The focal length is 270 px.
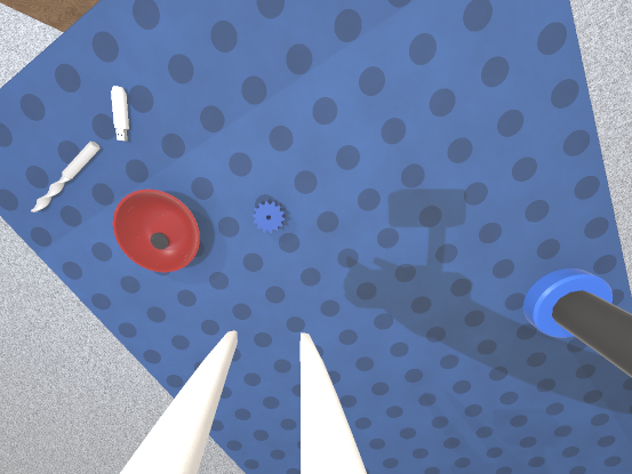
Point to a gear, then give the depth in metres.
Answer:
[268,221], 0.305 metres

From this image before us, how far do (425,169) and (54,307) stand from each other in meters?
1.918

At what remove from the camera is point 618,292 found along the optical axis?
370mm

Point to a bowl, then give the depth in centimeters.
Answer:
(150, 221), 31.4 centimeters

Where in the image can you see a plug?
[120, 112]

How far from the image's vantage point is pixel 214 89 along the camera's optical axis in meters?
0.278

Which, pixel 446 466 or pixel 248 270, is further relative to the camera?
pixel 446 466

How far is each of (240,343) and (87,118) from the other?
32.7 centimetres

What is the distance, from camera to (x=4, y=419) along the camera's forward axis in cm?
161.1

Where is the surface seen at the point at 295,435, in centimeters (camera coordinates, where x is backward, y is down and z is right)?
(-43.9, 32.8, -3.6)

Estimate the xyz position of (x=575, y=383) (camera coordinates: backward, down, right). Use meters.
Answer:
(-0.416, 0.212, 0.373)

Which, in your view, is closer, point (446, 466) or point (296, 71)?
point (296, 71)

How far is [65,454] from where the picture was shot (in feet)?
5.649

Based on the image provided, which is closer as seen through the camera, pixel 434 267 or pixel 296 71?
pixel 296 71

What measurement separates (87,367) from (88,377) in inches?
3.15

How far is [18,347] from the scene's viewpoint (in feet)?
4.723

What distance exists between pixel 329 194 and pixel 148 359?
1.169 feet

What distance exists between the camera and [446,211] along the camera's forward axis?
1.077 ft

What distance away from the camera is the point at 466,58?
28.0cm

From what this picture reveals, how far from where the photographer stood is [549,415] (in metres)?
0.436
